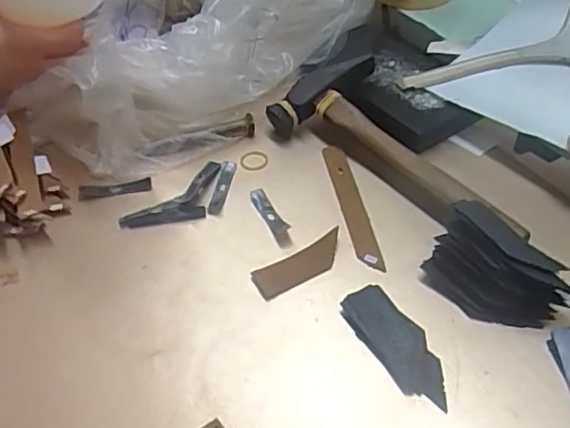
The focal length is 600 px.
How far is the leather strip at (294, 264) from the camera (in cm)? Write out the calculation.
Edge pixels: (251, 281), (338, 233)
Physical size ≈ 6.4 cm
Apparent size = √((338 - 251)² + (281 - 233)²) = 99 px
Depth = focal length × physical size / apparent size = 600 × 6.4 / 99 = 38.8 cm
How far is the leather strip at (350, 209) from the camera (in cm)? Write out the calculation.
Edge pixels: (331, 146), (373, 268)
Physical size ≈ 9.2 cm
Apparent size = √((373 - 331)² + (268 - 146)²) = 129 px
Depth = focal length × physical size / apparent size = 600 × 9.2 / 129 = 42.8 cm
